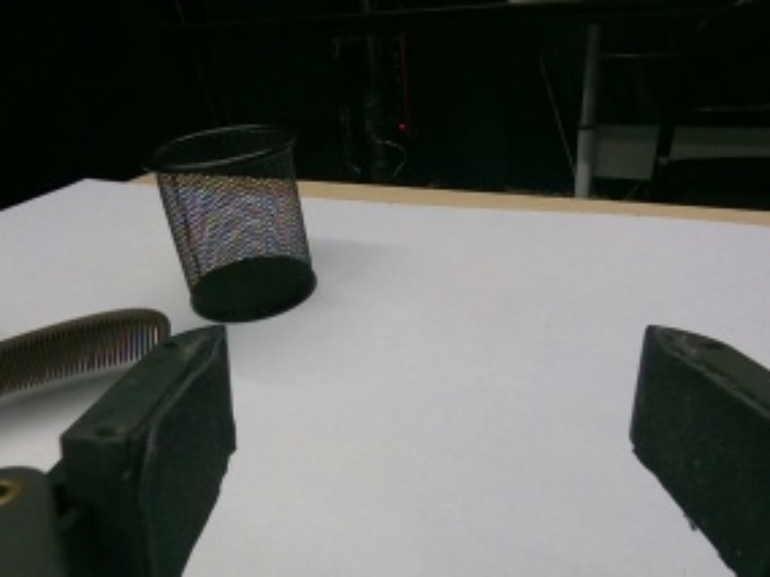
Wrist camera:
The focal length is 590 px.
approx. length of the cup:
124 millimeters.
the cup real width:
73 millimeters.
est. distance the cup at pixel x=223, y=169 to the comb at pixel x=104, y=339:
109 millimeters.
